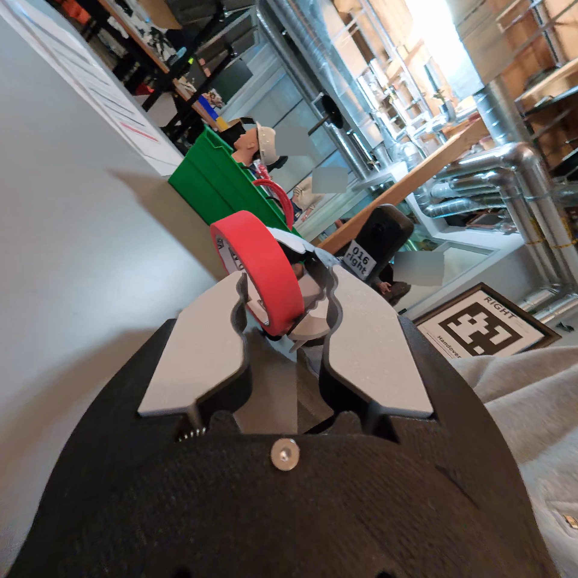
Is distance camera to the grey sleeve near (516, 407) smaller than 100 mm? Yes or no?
no
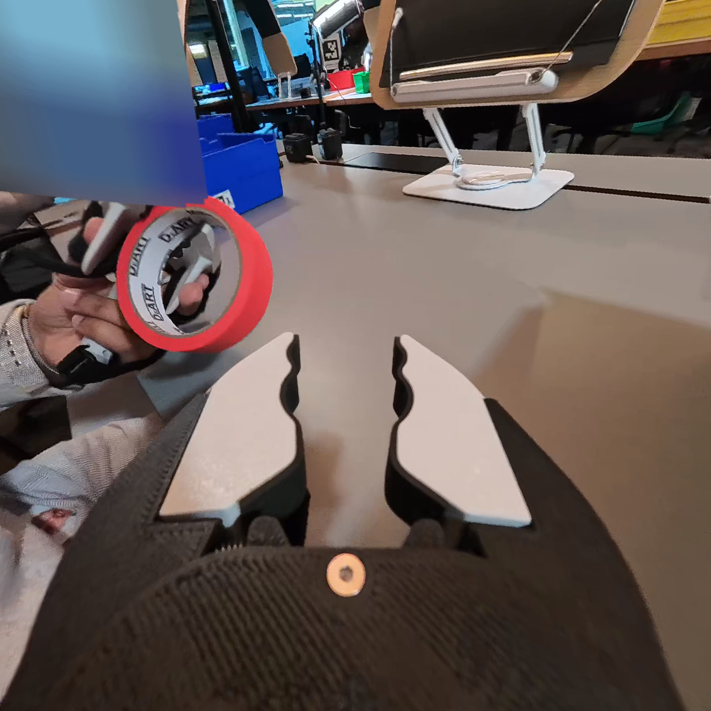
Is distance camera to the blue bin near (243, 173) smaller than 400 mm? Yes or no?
no
